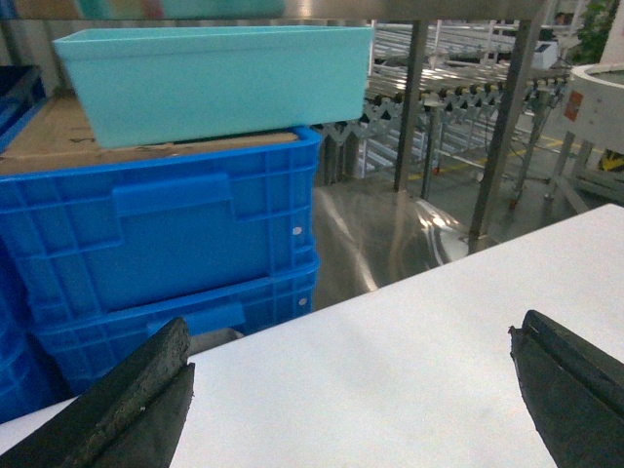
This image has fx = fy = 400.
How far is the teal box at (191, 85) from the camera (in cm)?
44.0
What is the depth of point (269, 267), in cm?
51.4
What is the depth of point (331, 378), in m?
0.418
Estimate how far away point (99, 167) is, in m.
0.370
